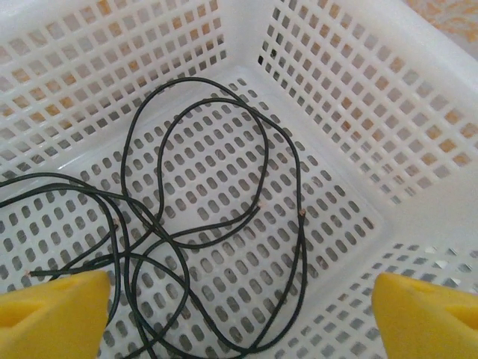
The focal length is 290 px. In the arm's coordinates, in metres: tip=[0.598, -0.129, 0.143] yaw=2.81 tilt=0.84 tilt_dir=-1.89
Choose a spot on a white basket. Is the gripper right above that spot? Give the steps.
White basket: at (372, 93)
Where the gripper would land: (245, 291)
Gap right in the image ≈ 0.082 m
Gap up in the image ≈ 0.116 m
Image right, in the arm's axes = (cos(yaw), sin(yaw)) = (cos(2.81), sin(2.81)) = (-0.946, 0.326)
Image up, in the arm's axes = (-sin(yaw), cos(yaw)) = (-0.326, -0.946)
Move = gap right × image right + gap up × image up = 0.082 × (-0.946, 0.326) + 0.116 × (-0.326, -0.946) = (-0.115, -0.083) m
Target = tip + move = (0.598, -0.129) + (-0.115, -0.083) = (0.483, -0.212) m
Length of the move = √((-0.115)² + (-0.083)²) = 0.142 m
Lined up (within 0.02 m)? 0.142 ≥ 0.02, so no
